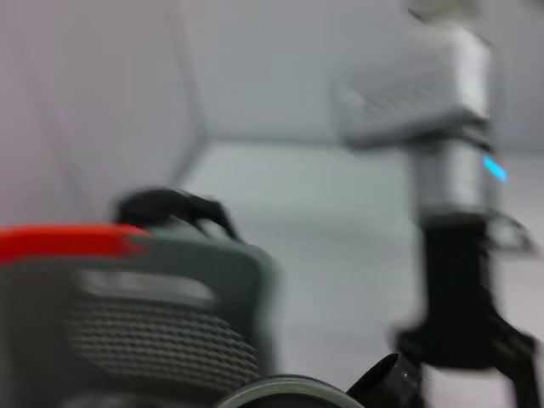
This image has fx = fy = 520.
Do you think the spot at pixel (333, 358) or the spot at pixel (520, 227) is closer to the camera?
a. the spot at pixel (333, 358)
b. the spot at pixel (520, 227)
a
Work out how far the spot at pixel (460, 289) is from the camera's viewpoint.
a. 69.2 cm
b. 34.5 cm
b
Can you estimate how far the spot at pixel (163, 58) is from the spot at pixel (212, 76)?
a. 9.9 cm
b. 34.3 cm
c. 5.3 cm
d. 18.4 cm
a
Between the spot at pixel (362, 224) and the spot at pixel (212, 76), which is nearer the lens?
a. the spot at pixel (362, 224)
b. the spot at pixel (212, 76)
a
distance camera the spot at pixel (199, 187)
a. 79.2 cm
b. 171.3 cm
a
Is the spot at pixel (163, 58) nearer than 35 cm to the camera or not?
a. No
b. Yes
a
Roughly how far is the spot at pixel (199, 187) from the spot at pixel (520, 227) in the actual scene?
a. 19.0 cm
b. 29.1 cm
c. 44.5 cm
c
